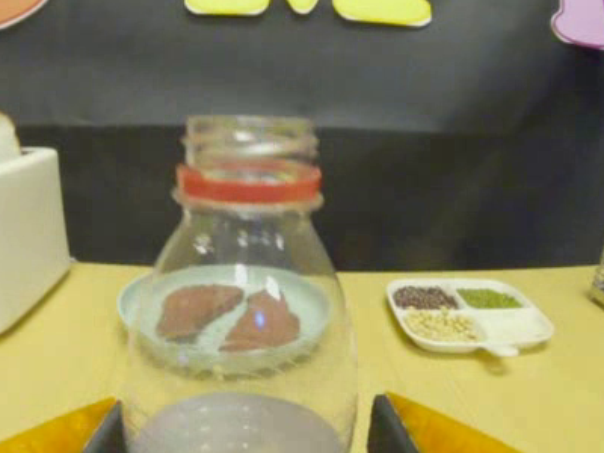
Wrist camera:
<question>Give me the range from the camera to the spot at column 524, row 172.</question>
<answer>71.2 centimetres</answer>
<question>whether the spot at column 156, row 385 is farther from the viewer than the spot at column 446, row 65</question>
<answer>No</answer>
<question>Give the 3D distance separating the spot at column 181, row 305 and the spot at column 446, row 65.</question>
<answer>65.4 centimetres</answer>
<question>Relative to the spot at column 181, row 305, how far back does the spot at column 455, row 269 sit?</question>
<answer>62.2 centimetres</answer>
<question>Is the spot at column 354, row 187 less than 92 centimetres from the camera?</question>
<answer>Yes</answer>
